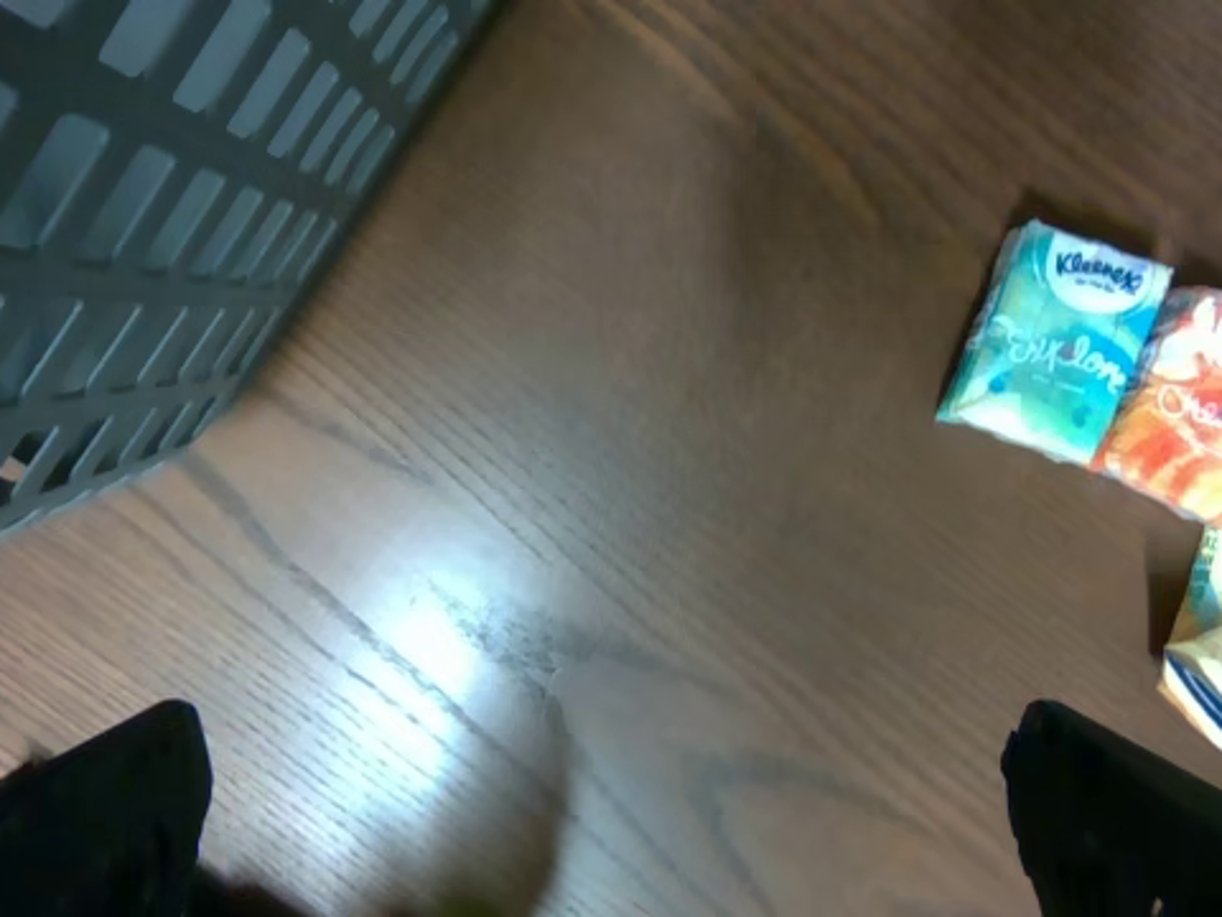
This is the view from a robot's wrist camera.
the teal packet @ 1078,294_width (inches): 2.1
